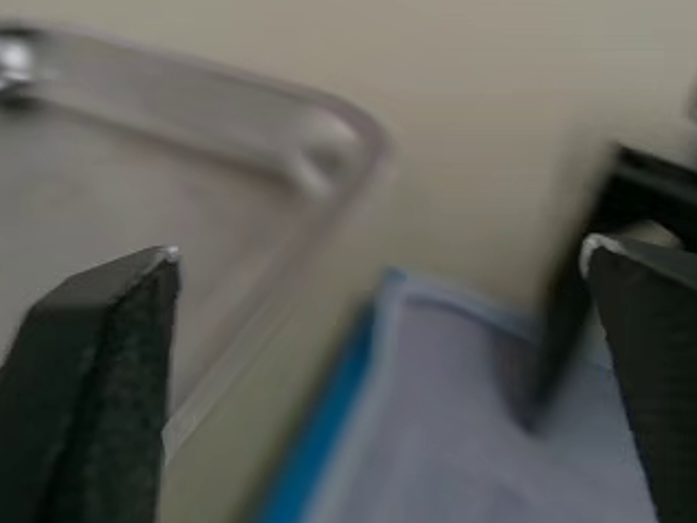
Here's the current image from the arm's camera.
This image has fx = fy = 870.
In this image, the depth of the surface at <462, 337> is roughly 0.258m.
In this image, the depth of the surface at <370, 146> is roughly 0.315m.
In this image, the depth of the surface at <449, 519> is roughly 0.212m.
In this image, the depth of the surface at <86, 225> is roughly 0.303m.
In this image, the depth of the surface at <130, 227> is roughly 0.303m.
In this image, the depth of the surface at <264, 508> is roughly 0.203m.
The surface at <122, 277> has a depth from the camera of 0.084m.
